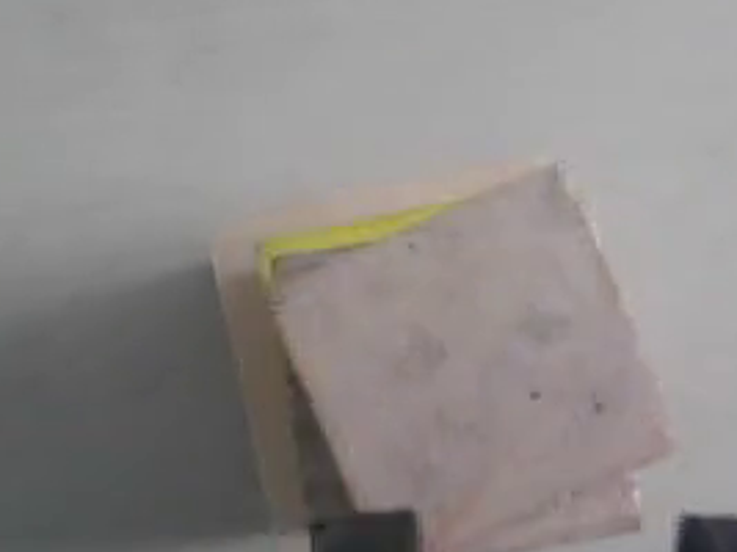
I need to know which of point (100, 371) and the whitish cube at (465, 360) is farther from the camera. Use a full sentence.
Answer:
Comparing the whitish cube at (465, 360) and point (100, 371), the more distant object is point (100, 371).
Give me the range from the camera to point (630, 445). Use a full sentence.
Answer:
Relative to the camera, point (630, 445) sits at a depth of 16.1 cm.
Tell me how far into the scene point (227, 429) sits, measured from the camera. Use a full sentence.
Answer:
In camera coordinates, point (227, 429) has a depth of 38.7 cm.
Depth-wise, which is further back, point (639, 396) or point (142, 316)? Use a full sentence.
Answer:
Of the pair point (639, 396) and point (142, 316), the one farther out is point (142, 316).
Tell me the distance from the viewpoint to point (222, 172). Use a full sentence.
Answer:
Relative to the camera, point (222, 172) sits at a depth of 39.2 cm.
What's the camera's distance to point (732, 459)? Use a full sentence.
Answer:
The distance from the camera to point (732, 459) is 39.1 cm.
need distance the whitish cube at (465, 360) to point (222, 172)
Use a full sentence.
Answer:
The real-world distance between the whitish cube at (465, 360) and point (222, 172) is approximately 23.9 cm.
